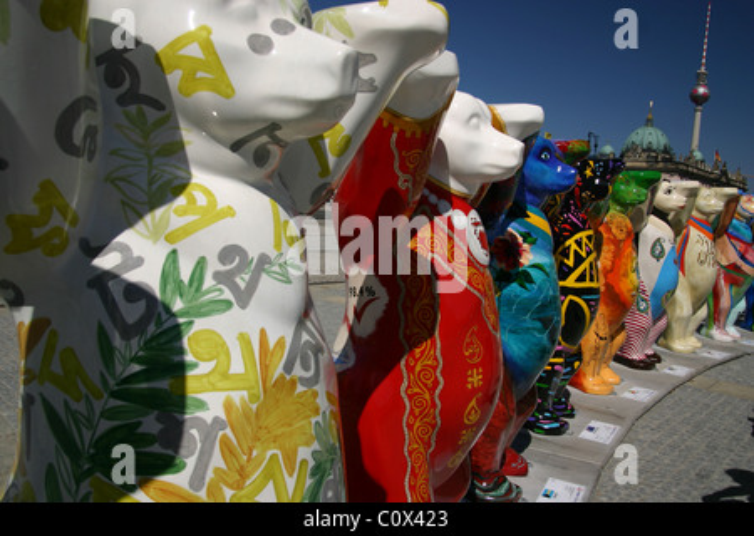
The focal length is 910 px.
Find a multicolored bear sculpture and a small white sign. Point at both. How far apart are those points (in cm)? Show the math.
Multicolored bear sculpture: at (433, 330), depth ≈ 351.6 cm
Small white sign: at (562, 491), depth ≈ 483.7 cm
Offset across the image ≈ 121.9 cm
Depth offset = 483.7 - 351.6 = 132.1 cm
Distance = sqrt(offset across the image^2 + depth offset^2) = sqrt(121.9^2 + 132.1^2) = 179.7 cm
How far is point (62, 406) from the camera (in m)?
2.608
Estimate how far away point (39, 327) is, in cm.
262.3
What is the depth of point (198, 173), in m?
2.702
